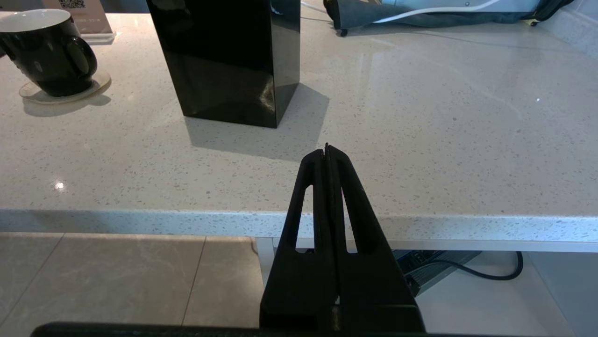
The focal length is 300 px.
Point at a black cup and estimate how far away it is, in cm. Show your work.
Pixel: (44, 46)
Opposite edges: (19, 68), (78, 32)
Size in pixels = sqrt((78 - 19)^2 + (68 - 32)^2) = 69 px
Physical size: about 8.9 cm
Distance from the camera = focal length * physical size / size in pixels = 300 * 8.9 / 69 = 38.7 cm
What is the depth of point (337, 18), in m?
0.589
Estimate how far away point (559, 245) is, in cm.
30.8
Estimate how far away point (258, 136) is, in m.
0.366
